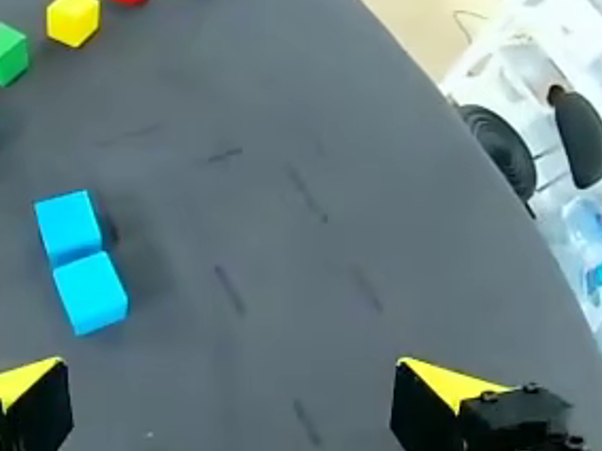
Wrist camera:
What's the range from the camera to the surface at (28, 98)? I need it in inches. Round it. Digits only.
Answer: 10
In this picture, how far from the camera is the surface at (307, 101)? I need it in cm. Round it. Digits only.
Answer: 35
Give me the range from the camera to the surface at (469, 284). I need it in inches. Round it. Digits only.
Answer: 13
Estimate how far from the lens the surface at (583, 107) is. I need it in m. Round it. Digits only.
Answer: 0.97
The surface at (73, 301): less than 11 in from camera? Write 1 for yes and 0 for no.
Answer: 1
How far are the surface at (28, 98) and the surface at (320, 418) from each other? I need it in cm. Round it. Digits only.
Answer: 28
